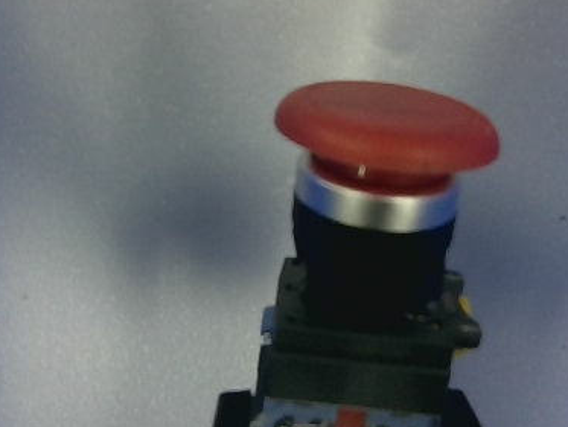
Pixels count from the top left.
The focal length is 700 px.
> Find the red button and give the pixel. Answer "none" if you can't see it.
(386, 131)
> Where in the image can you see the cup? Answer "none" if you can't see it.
none
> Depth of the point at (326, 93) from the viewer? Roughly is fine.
146 mm.
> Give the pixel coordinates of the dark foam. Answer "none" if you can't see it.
none
